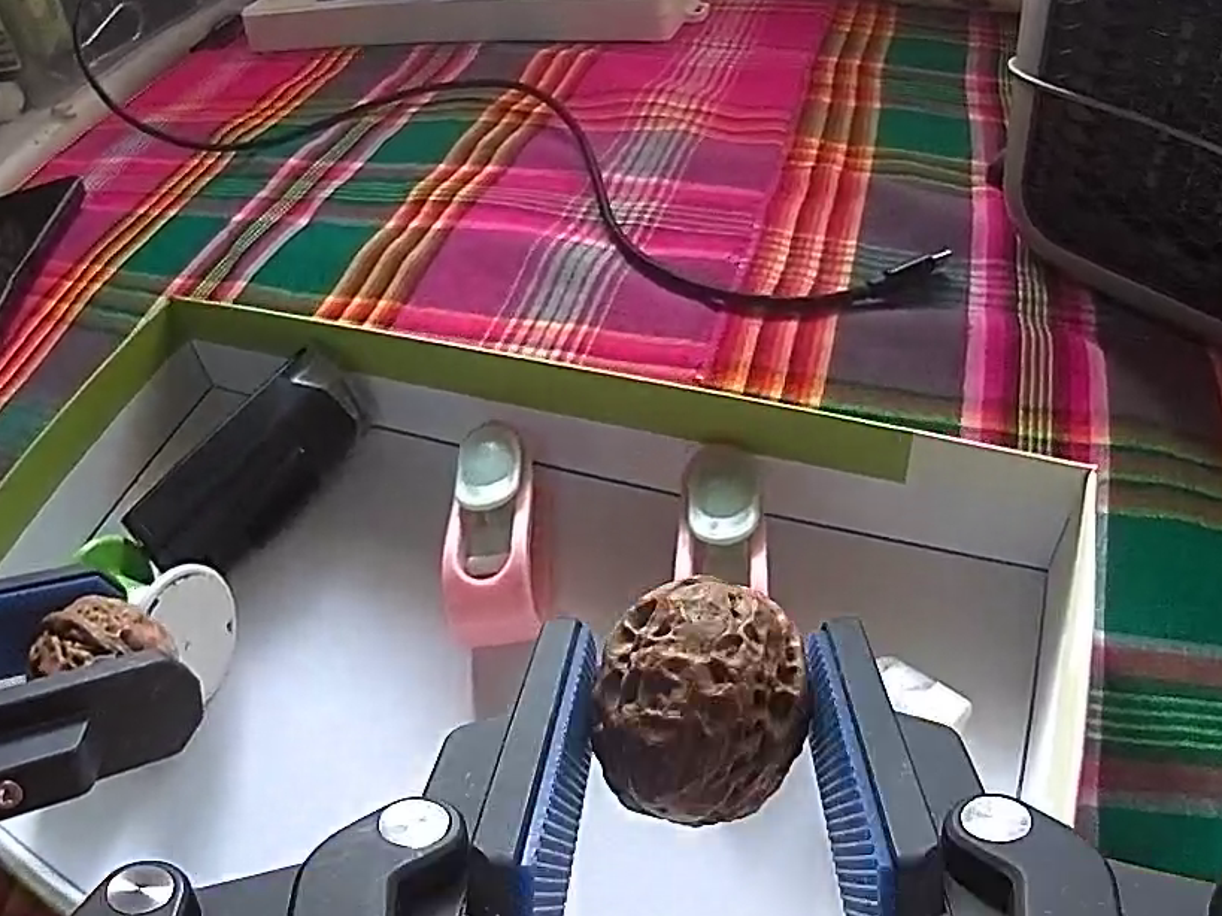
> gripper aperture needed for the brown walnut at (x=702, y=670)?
2.5 cm or so.
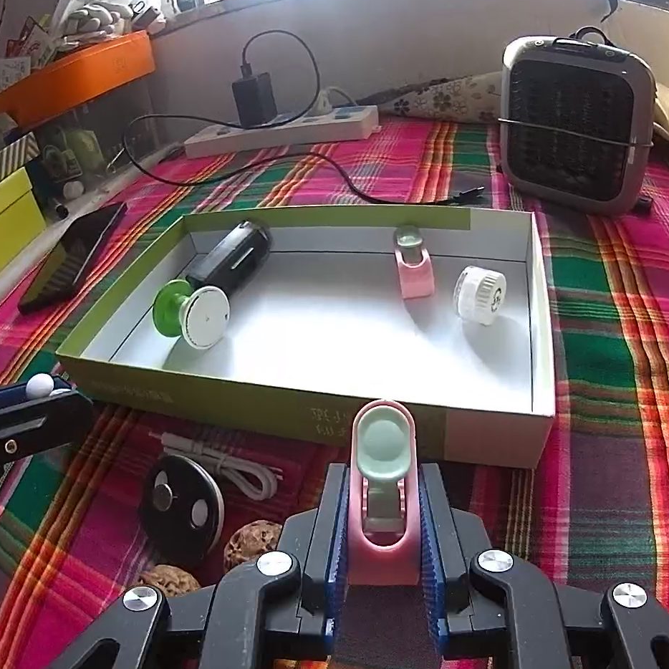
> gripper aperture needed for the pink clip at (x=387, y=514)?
1.7 cm or so.
